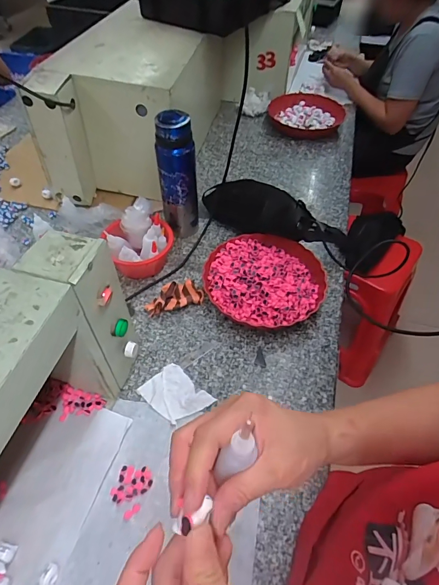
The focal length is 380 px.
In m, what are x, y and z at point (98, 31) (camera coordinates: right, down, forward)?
(-0.304, -0.654, 0.947)

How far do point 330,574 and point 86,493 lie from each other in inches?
14.24

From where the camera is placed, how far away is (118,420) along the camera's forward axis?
612mm

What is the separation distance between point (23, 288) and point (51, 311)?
0.159 ft

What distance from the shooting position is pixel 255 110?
1.295 metres

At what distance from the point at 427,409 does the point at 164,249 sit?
601mm

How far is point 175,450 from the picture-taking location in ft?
0.855

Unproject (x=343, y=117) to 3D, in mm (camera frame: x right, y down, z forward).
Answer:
(417, -590, 1269)

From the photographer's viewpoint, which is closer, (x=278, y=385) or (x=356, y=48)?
(x=278, y=385)

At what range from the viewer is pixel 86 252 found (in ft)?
1.548

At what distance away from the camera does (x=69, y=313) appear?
451 mm

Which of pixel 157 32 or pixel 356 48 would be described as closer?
pixel 157 32

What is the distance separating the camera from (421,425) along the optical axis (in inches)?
13.36

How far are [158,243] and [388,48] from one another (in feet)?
3.885

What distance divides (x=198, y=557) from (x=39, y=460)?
1.480ft

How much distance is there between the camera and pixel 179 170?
30.45 inches

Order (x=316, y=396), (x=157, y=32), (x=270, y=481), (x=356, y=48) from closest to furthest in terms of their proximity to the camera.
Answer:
(x=270, y=481) → (x=316, y=396) → (x=157, y=32) → (x=356, y=48)

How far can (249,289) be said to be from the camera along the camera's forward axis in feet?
2.450

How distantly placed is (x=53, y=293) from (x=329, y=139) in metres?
1.041

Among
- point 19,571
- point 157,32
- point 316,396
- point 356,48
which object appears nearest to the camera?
point 19,571

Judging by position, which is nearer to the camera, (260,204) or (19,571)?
(19,571)

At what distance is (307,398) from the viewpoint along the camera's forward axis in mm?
655

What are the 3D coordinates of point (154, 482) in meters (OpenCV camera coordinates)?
(-0.098, 0.285, 0.566)
